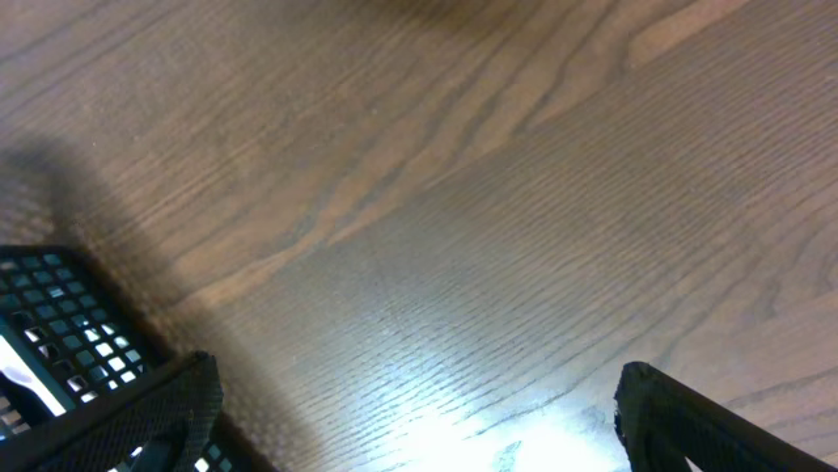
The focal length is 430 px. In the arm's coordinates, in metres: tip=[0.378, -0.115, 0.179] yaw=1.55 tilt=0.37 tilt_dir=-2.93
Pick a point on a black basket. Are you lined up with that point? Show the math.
Black basket: pixel (85, 348)
Where the gripper would land: (441, 267)
Offset right in the image ≈ -0.218 m
Offset up in the image ≈ -0.049 m
Image right, in the arm's axes = (cos(yaw), sin(yaw)) = (cos(1.55), sin(1.55)) = (0.021, 1.000)
Image up, in the arm's axes = (-sin(yaw), cos(yaw)) = (-1.000, 0.021)
Move = offset right × image right + offset up × image up = -0.218 × (0.021, 1.000) + (-0.049) × (-1.000, 0.021) = (0.044, -0.219) m
Target = tip + move = (0.378, -0.115) + (0.044, -0.219) = (0.422, -0.334) m
Distance to move = √(0.044² + (-0.219)²) = 0.223 m
Lined up (within 0.02 m)? 0.223 ≥ 0.02, so no
